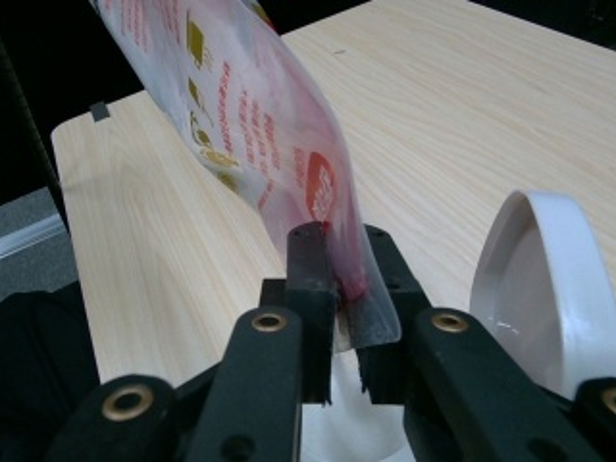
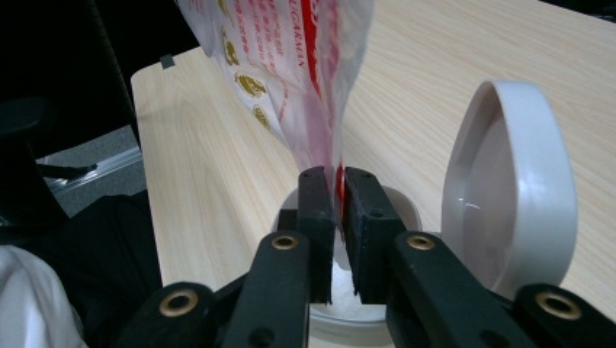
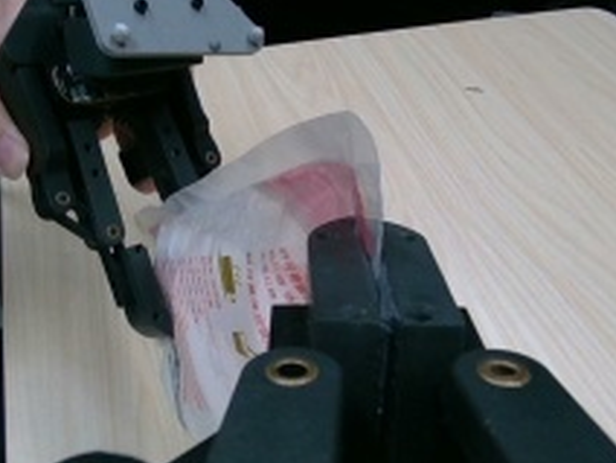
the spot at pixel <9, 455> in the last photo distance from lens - 29.6 cm
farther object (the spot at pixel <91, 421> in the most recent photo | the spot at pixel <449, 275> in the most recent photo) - the spot at pixel <449, 275> in the most recent photo
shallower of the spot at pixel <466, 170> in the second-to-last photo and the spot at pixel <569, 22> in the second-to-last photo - the spot at pixel <466, 170> in the second-to-last photo
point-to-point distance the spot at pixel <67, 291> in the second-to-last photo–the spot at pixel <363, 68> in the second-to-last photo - 42.8 cm
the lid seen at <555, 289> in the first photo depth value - 9.2 cm
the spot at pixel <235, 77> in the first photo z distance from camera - 11.6 cm
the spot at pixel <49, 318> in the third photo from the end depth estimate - 42.4 cm
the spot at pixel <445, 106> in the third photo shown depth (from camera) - 51.2 cm
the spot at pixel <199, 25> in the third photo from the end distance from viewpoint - 11.4 cm
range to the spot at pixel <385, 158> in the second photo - 31.7 cm
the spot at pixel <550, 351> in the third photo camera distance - 35.5 cm
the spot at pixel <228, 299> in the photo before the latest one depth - 6.5 cm
